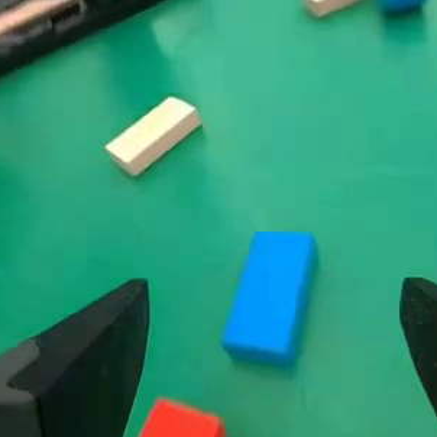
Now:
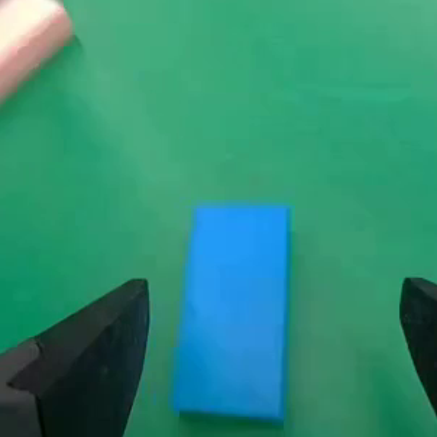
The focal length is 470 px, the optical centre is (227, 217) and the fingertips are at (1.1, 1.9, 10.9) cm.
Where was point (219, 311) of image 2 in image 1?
[256, 296]
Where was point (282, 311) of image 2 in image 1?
[296, 297]
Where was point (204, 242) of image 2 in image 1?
[254, 255]
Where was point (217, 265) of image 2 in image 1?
[259, 268]
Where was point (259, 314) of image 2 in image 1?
[281, 298]
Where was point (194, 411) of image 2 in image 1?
[232, 345]
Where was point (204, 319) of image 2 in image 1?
[245, 299]
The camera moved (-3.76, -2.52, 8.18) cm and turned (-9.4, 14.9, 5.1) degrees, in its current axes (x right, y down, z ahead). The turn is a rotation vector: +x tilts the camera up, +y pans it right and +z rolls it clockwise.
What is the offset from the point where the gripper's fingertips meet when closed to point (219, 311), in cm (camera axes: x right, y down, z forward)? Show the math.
Match in image 1: (256, 296)
Lens distortion: small
Corrected for the turn = (256, 296) rotated by (9.4, -14.9, -5.1) degrees = (136, 221)
Shift in y = 221 - 311 = -90 px
Pixels from centre = 221 - 217 = 4 px
Depth = (focal length · move down - pixels from centre · move ahead) / shift = (470 · (-2.52) - 4 · 8.18) / (-90) = (-1184.4 - 32.72) / (-90) = -1217.12 / (-90) = 13.5 cm
Right of the camera = (x - centre x) · depth / focal length = (219 - 227) · 13.5 / 470 = -0.2 cm
Down from the camera = (y - centre y) · depth / focal length = (311 - 217) · 13.5 / 470 = 2.7 cm
Offset = (right, down, depth) - fingertips = (-0.2, 2.7, 13.5) - (1.1, 1.9, 10.9) = (-1.3, 0.8, 2.6) cm
Between the fingers? no
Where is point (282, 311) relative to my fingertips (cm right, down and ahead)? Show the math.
Match in image 1: (296, 297)
Lens distortion: small
Corrected for the turn = (296, 297) rotated by (9.4, -14.9, -5.1) degrees = (176, 218)
Shift in x = 176 - 282 = -106 px
Pixels from centre = 176 - 227 = -51 px
Depth = (focal length · move right - pixels from centre · move ahead) / shift = (470 · (-3.76) - (-51) · 8.18) / (-106) = (-1767.2 - (-417.18)) / (-106) = -1350.02 / (-106) = 12.7 cm
Right of the camera = (x - centre x) · depth / focal length = (282 - 227) · 12.7 / 470 = 1.5 cm
Down from the camera = (y - centre y) · depth / focal length = (311 - 217) · 12.7 / 470 = 2.5 cm
Offset = (right, down, depth) - fingertips = (1.5, 2.5, 12.7) - (1.1, 1.9, 10.9) = (0.4, 0.6, 1.8) cm
Between the fingers? maybe
